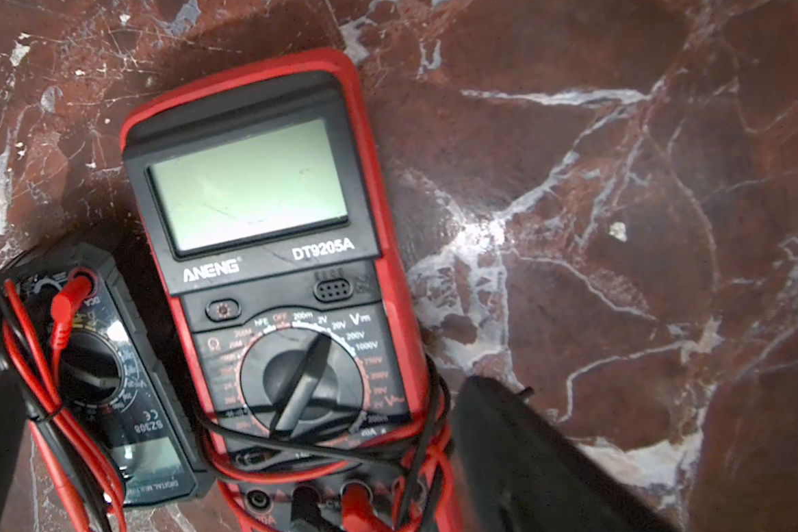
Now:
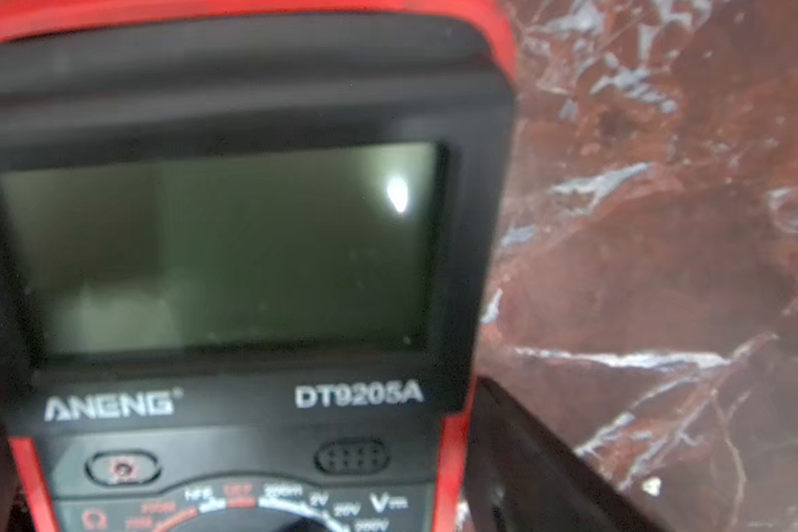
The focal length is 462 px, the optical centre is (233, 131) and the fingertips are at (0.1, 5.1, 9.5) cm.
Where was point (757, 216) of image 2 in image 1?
out of view
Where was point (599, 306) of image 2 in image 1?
[520, 50]
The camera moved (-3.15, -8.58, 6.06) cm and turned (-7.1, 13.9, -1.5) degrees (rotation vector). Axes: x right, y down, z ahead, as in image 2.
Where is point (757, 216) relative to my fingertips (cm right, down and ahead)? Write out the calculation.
Match in image 1: out of view, so can't triangulate
Depth ~ 10.7 cm
Right of the camera ~ 12.2 cm
Down from the camera ~ 1.8 cm
Offset = (right, down, depth) - fingertips = (12.2, 1.8, 10.7) - (0.1, 5.1, 9.5) = (12.1, -3.3, 1.2) cm
If I closed now, would that point be between the fingertips? no
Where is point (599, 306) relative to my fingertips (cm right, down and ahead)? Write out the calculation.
Match in image 1: (520, 50)
Lens distortion: small
Without the rotation = (520, 50) rotated by (7.1, -13.9, 1.5) degrees = (390, 7)
Shift in y = 7 - 306 = -299 px
Pixels from centre = 7 - 131 = -124 px
Depth = (focal length * move down - pixels from centre * move ahead) / shift = (462 * (-8.58) - (-124) * 6.06) / (-299) = (-3963.96 - (-751.44)) / (-299) = -3212.52 / (-299) = 10.7 cm
Right of the camera ~ 8.5 cm
Down from the camera ~ 3.8 cm
Offset = (right, down, depth) - fingertips = (8.5, 3.8, 10.7) - (0.1, 5.1, 9.5) = (8.4, -1.3, 1.2) cm
If I closed now, would that point be between the fingertips? no
